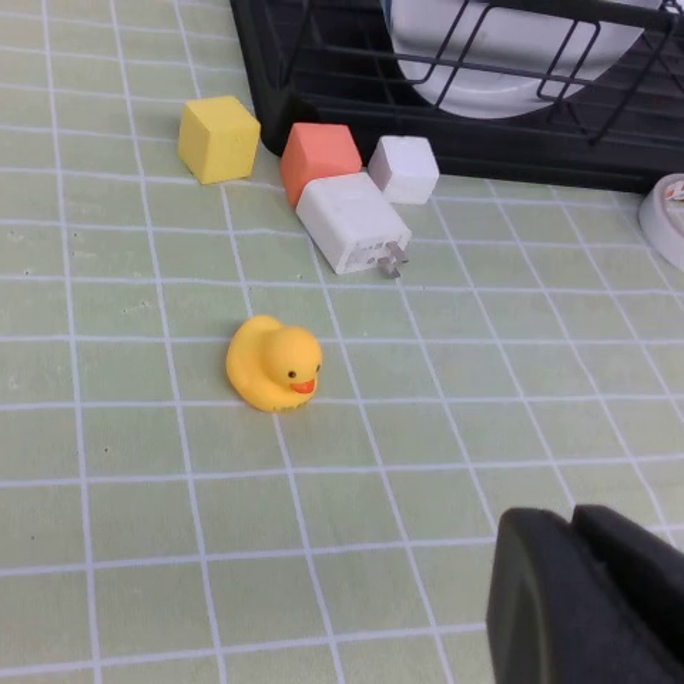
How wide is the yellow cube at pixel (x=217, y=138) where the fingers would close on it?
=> 49 mm
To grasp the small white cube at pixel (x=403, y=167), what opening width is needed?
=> 43 mm
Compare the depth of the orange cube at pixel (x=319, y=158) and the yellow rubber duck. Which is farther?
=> the orange cube
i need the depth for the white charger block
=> 487 mm
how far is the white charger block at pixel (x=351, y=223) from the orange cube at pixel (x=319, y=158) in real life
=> 48 mm
